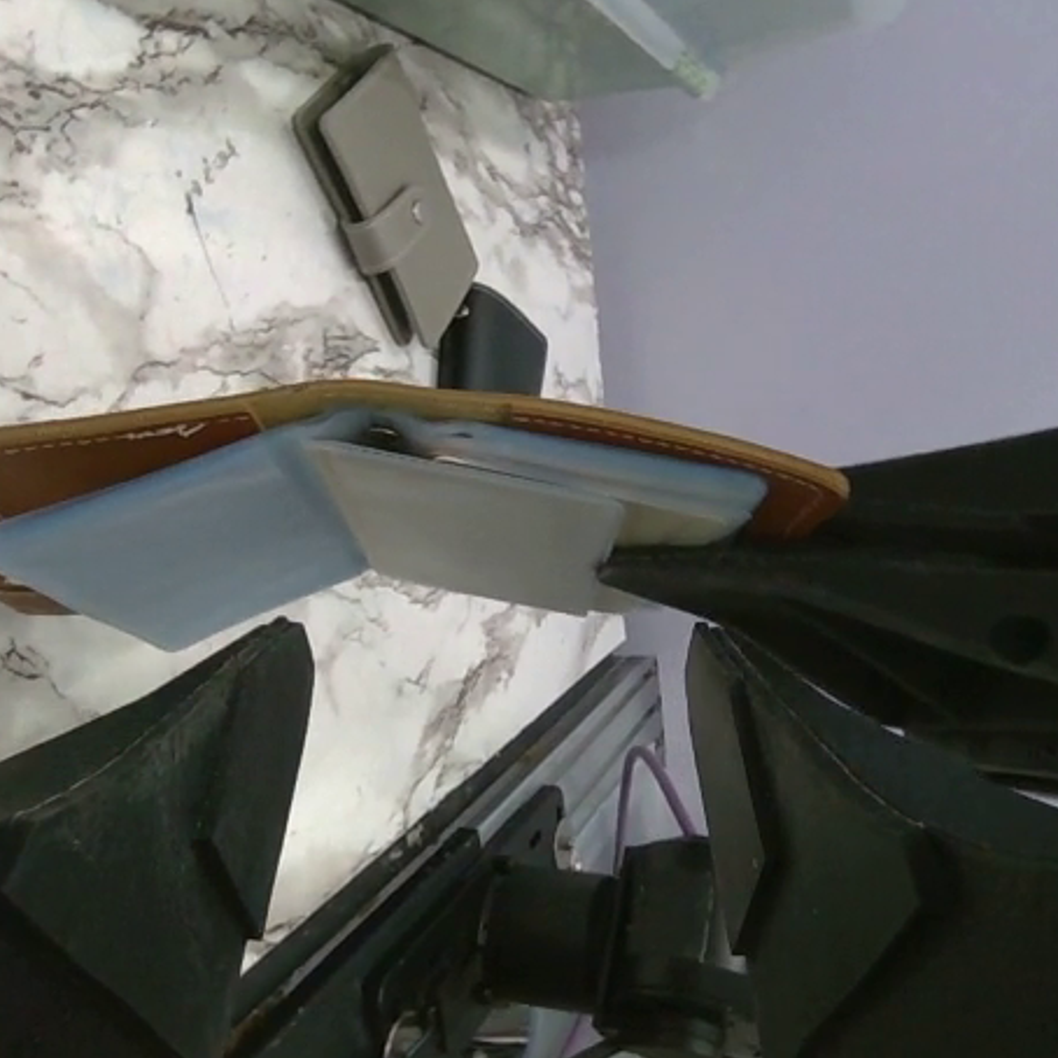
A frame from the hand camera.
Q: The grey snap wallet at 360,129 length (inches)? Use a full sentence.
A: In real life, the grey snap wallet at 360,129 is about 4.3 in long.
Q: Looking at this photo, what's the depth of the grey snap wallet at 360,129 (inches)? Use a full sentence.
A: Looking through the camera, the grey snap wallet at 360,129 is about 13.7 in away.
